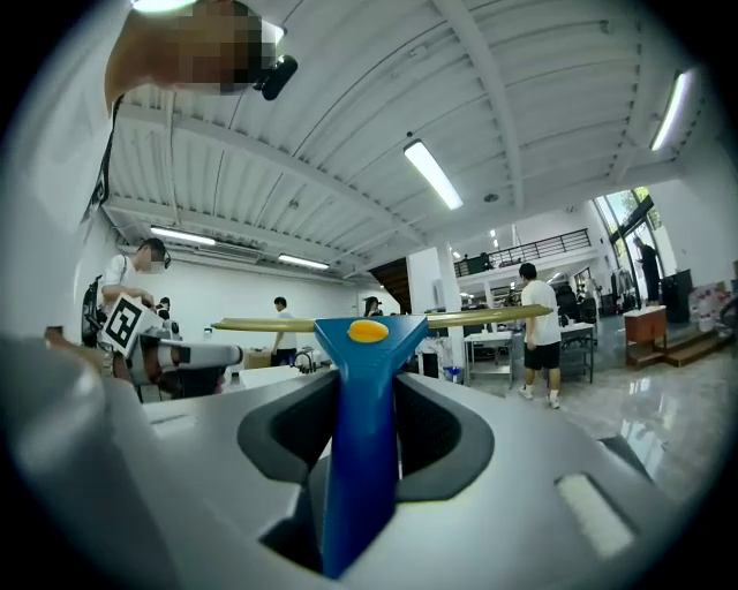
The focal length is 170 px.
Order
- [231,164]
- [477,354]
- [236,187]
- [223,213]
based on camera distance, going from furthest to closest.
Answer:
[477,354], [223,213], [236,187], [231,164]

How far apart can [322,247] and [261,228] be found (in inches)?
53.26

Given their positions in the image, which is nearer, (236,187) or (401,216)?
(236,187)

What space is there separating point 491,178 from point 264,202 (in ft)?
10.739

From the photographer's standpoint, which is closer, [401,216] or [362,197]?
[362,197]

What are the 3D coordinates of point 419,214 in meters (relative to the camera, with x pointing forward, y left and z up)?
(2.850, -0.859, 1.293)

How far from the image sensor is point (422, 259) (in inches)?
173.04

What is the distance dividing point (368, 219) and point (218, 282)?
380.7cm

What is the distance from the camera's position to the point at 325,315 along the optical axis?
17.659 feet

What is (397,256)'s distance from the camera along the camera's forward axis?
3992 mm

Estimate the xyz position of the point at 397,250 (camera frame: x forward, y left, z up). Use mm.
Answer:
(3914, -626, 880)

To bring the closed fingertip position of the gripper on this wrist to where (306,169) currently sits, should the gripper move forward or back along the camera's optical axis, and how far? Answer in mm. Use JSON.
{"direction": "forward", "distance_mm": 1551}

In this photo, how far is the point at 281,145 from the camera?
1396mm

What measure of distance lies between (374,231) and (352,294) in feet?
10.910

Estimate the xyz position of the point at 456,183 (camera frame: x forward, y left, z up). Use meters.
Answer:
(2.077, -1.202, 1.470)

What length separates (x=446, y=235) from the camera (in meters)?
3.216

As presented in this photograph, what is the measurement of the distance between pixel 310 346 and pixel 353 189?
4.296m

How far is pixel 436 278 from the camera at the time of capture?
186.13 inches

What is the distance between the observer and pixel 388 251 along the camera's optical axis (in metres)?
4.083

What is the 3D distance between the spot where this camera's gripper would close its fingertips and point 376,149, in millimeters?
2140

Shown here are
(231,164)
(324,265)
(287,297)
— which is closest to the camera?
(231,164)

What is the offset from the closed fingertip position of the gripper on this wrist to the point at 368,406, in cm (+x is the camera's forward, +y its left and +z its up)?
(-3.5, -0.6, -0.1)

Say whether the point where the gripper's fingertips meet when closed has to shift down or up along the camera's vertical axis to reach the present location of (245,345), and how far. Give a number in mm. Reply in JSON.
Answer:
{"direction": "down", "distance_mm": 1318}

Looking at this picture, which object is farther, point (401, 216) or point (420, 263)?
point (420, 263)

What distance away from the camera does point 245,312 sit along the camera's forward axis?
12.380 feet

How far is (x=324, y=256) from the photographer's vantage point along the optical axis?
12.946ft

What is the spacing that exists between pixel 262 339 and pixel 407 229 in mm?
4258
